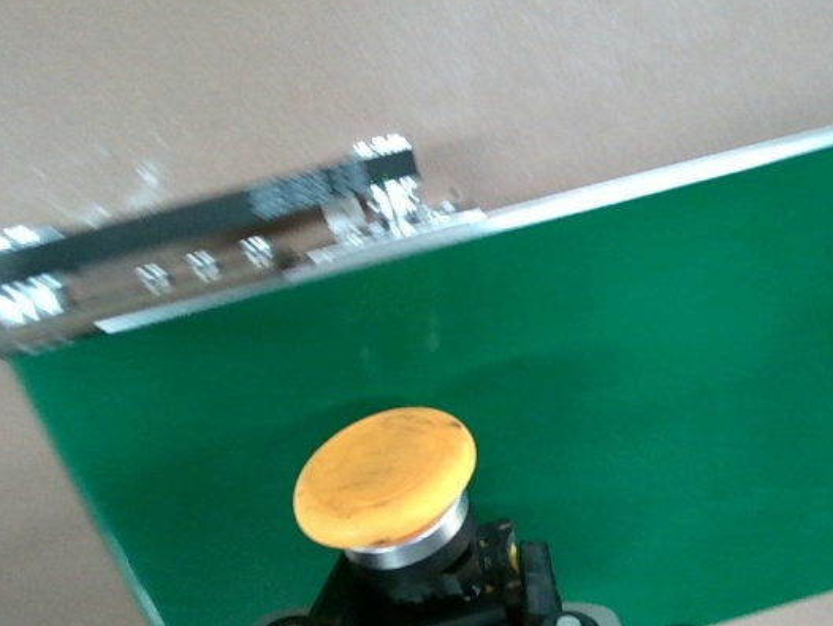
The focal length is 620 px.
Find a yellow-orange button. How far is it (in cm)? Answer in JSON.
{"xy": [388, 480], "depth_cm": 12.1}
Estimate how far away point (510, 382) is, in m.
0.176
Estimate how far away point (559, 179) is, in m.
0.228
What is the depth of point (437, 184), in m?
0.224
